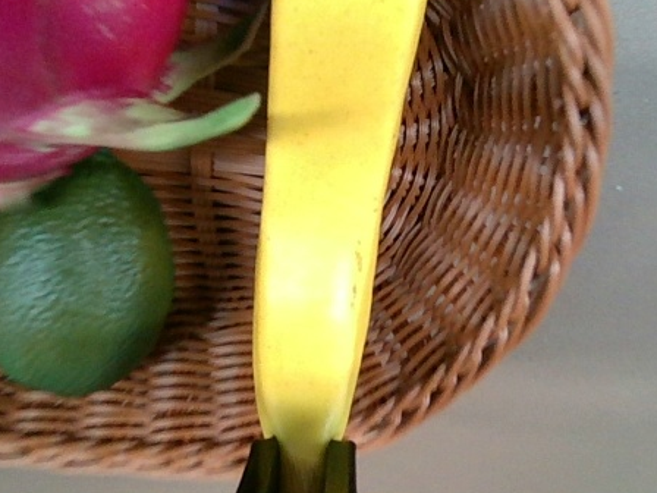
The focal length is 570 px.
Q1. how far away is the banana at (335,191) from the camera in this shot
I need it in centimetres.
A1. 13.4 cm

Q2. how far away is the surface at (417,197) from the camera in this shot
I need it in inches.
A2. 8.6 in

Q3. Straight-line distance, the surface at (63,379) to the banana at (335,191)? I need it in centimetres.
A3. 11.5 cm

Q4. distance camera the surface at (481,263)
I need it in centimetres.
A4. 19.2 cm

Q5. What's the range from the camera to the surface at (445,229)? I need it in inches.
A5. 8.3 in

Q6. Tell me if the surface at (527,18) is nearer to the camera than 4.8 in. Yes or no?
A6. No

